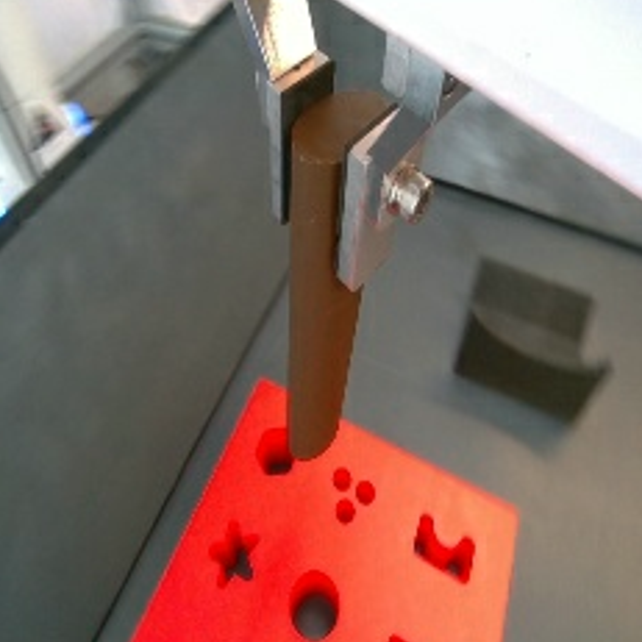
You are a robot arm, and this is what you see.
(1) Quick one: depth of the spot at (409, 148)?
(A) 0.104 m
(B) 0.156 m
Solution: A
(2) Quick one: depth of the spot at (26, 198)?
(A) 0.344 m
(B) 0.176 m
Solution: A
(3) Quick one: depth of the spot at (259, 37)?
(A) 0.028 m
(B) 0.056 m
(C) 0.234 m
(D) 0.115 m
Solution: D
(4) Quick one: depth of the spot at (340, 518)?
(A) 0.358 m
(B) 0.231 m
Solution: A
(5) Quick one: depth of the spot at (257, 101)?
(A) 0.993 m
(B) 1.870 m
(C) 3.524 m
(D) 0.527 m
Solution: D
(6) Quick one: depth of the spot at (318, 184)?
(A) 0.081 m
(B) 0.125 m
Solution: B
